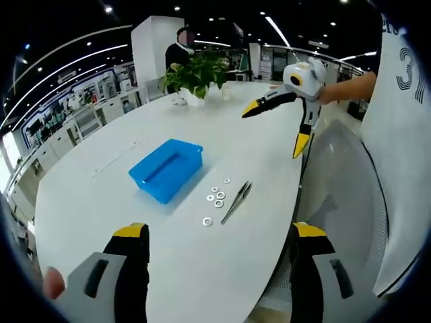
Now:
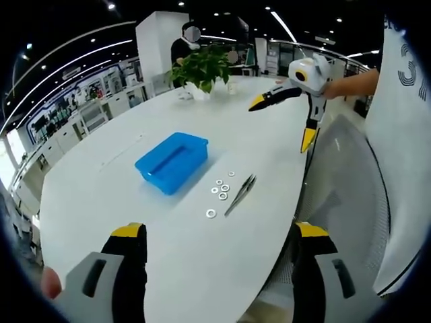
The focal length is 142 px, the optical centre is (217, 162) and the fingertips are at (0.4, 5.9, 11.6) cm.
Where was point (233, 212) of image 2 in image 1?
[229, 220]
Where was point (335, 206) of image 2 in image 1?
[332, 210]
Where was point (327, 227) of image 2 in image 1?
[324, 228]
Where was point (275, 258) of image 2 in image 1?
[273, 264]
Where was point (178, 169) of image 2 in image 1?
[172, 176]
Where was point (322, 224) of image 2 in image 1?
[319, 224]
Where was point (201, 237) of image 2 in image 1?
[198, 246]
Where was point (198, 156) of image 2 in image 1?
[192, 163]
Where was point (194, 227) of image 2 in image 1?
[190, 235]
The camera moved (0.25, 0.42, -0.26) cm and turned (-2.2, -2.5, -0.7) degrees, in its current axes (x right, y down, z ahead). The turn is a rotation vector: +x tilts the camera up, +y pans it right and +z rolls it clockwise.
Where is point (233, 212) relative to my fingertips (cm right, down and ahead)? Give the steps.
Match in image 1: (229, 220)
Lens distortion: small
Corrected for the turn = (229, 220) rotated by (2.2, 2.5, 0.7) degrees = (234, 214)
Parallax in y = 214 - 212 = 2 px, too small to triangulate
Depth by eye ~ 26.1 cm
Right of the camera ~ 3.0 cm
Down from the camera ~ 9.7 cm
From the fingertips = (right, down, depth) - fingertips = (3.0, 9.7, 26.1) - (0.4, 5.9, 11.6) = (2.6, 3.8, 14.5) cm
Between the fingers? no
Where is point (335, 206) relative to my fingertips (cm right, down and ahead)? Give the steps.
Match in image 1: (332, 210)
Lens distortion: too large to triangulate
Depth by eye ~ 19.1 cm
Right of the camera ~ 22.4 cm
Down from the camera ~ 8.4 cm
From the fingertips = (right, down, depth) - fingertips = (22.4, 8.4, 19.1) - (0.4, 5.9, 11.6) = (22.0, 2.5, 7.5) cm
Between the fingers? no
